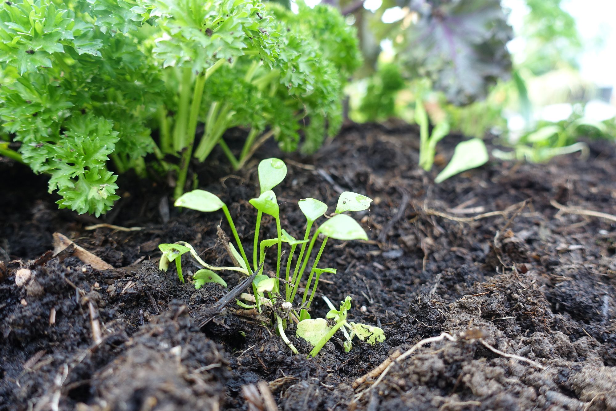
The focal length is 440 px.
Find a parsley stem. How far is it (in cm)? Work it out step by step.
Location: (189, 133)
Edge pixels: (176, 197), (200, 74)
Apparent size = sqrt((200 - 176)^2 + (197 - 74)^2) = 125 px
Real size: about 6.4 cm
Distance = focal length * real size / apparent size = 440 * 6.4 / 125 = 22.5 cm
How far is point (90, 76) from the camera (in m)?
0.192
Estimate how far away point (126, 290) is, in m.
0.165
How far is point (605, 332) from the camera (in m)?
0.175
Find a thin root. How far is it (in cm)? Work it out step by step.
Location: (511, 355)
Edge pixels: (479, 340), (544, 368)
Apparent size = sqrt((544 - 479)^2 + (368 - 340)^2) = 71 px
Real size: about 2.5 cm
Distance = focal length * real size / apparent size = 440 * 2.5 / 71 = 15.5 cm
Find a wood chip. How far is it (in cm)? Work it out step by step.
Location: (79, 252)
Edge pixels: (53, 239), (111, 269)
Apparent size = sqrt((111 - 53)^2 + (269 - 239)^2) = 65 px
Real size: about 2.8 cm
Distance = focal length * real size / apparent size = 440 * 2.8 / 65 = 19.0 cm
